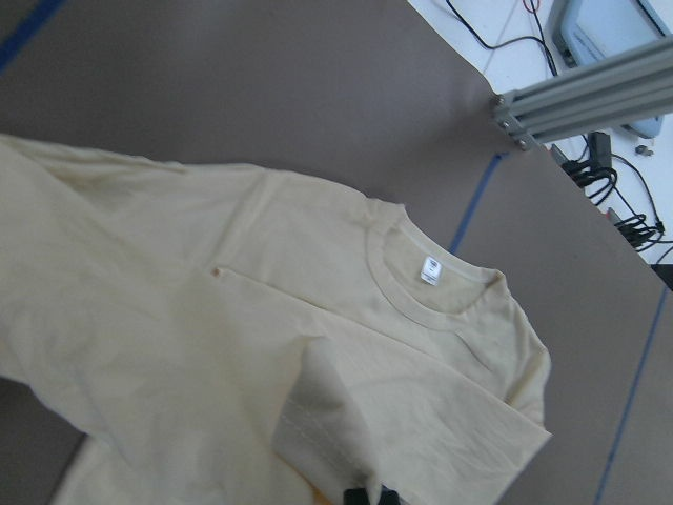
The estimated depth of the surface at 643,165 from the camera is 0.859 metres.
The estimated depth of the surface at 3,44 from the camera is 0.307 metres.
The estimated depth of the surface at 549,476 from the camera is 0.552 metres.
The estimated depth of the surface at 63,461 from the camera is 0.312 metres.
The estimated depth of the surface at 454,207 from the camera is 0.495 metres.
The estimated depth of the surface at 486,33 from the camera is 0.677 metres.
